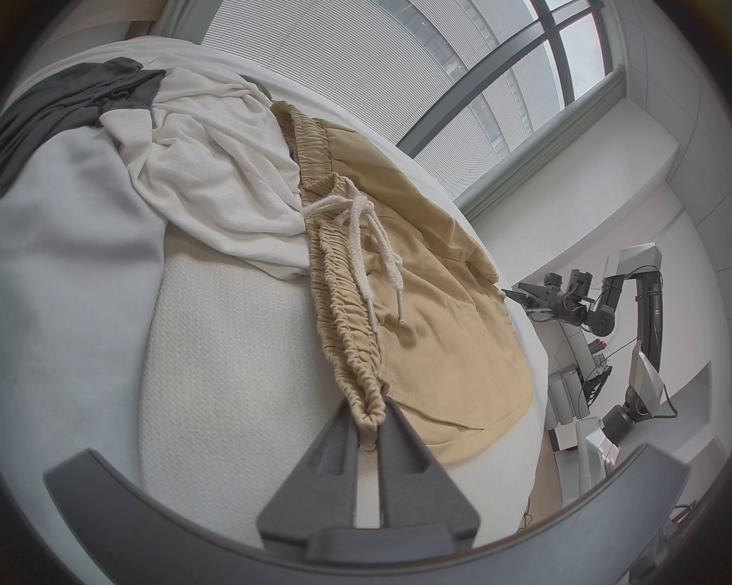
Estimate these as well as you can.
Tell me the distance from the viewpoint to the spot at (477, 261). 11.5 inches
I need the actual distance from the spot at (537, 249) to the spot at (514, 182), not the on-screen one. 25.7 inches
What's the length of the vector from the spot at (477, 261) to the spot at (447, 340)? 6.6 inches
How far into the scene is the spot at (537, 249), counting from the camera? 57.7 inches
